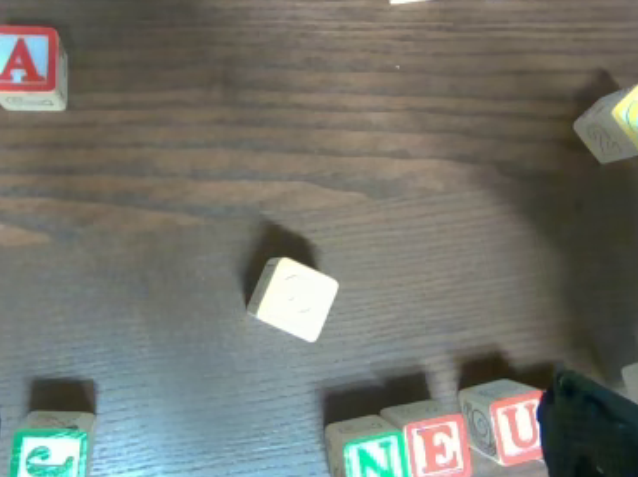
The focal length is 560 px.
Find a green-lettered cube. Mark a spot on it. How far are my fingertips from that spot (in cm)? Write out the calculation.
Where the fingertips would meet: pixel (256, 403), depth ≈ 9.5 cm
Green-lettered cube: pixel (54, 438), depth ≈ 22.9 cm
Ahead = object depth - fingertip depth = 22.9 - 9.5 = 13.4 cm
Right of the fingertips ≈ -8.4 cm
Down from the fingertips ≈ 6.2 cm
Total distance = sqrt(ahead^2 + right^2 + down^2) = sqrt(13.4^2 + (-8.4)^2 + 6.2^2) = 17.0 cm
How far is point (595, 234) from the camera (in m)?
0.32
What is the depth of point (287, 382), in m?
0.28
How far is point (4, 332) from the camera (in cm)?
25.9
